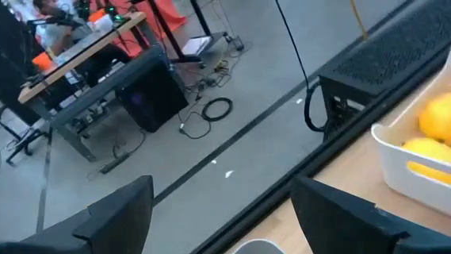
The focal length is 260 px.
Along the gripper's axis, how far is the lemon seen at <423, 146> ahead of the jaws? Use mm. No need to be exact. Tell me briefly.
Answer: 148 mm forward.
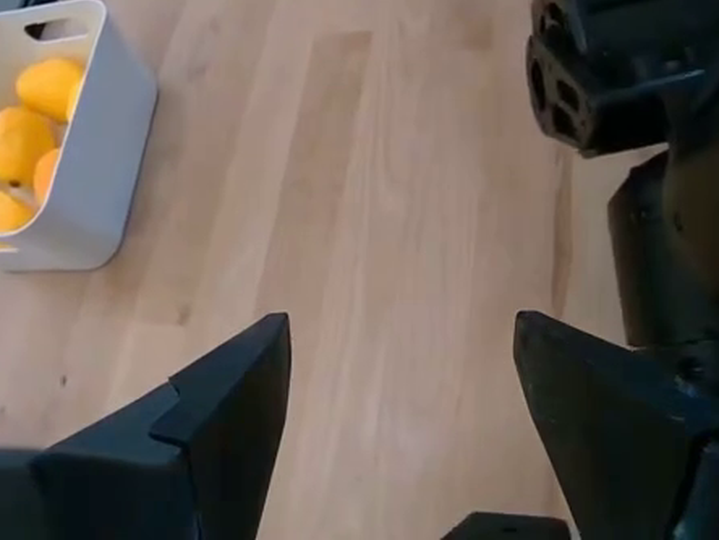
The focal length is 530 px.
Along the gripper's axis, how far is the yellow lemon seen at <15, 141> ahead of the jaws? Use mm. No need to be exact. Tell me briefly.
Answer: 317 mm forward.
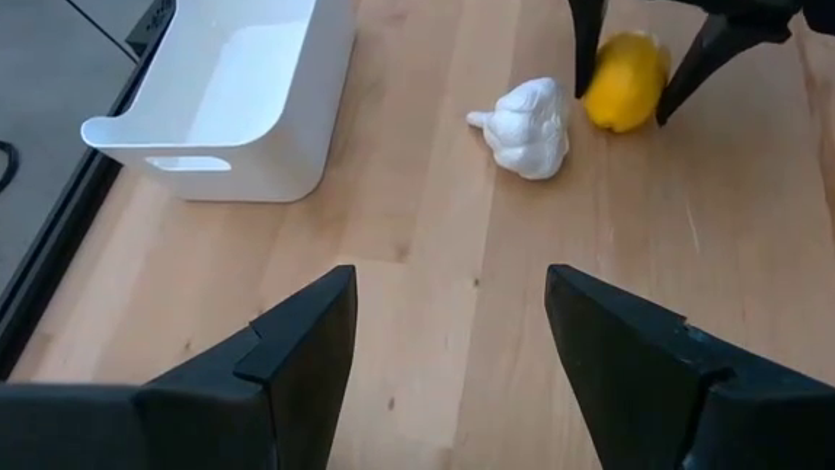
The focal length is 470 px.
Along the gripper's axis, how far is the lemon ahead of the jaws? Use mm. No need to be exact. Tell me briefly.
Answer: 200 mm forward.
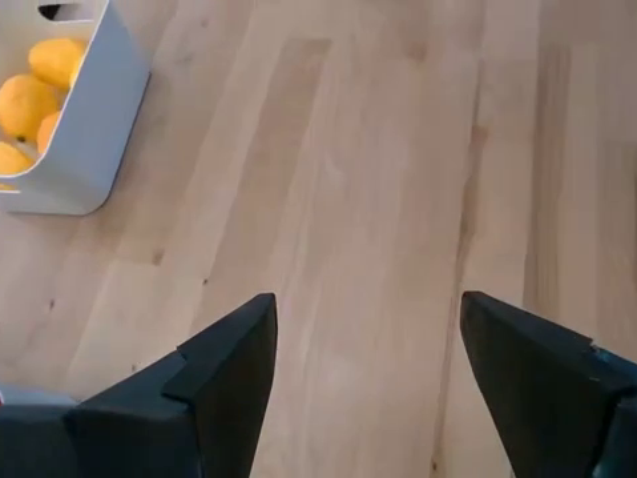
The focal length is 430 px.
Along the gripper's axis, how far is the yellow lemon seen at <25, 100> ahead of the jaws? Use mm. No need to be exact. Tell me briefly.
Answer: 322 mm forward.
